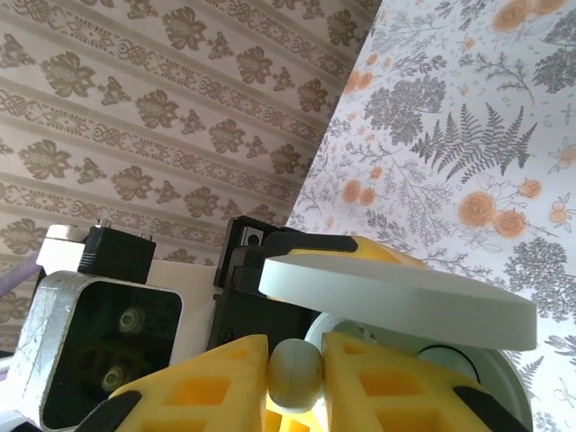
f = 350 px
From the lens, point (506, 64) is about 40.7 cm away.
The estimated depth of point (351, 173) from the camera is 59.2 cm.
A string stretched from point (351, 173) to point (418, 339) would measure 52.1 cm.
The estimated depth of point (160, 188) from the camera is 66.6 cm.
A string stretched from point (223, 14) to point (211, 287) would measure 58.6 cm.
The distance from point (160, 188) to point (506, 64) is 57.6 cm.
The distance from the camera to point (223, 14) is 60.0 cm.
